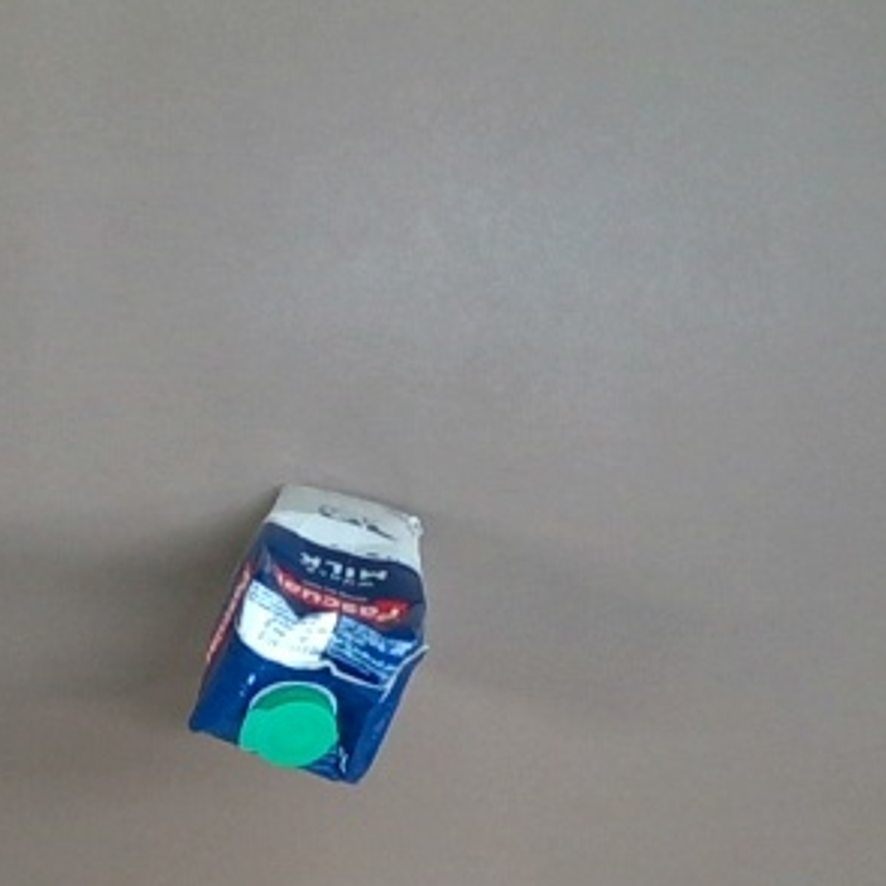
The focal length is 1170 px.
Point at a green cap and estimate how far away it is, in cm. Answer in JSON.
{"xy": [289, 728], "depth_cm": 41.4}
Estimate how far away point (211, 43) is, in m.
0.56
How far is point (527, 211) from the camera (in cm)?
57.9
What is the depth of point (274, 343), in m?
0.59
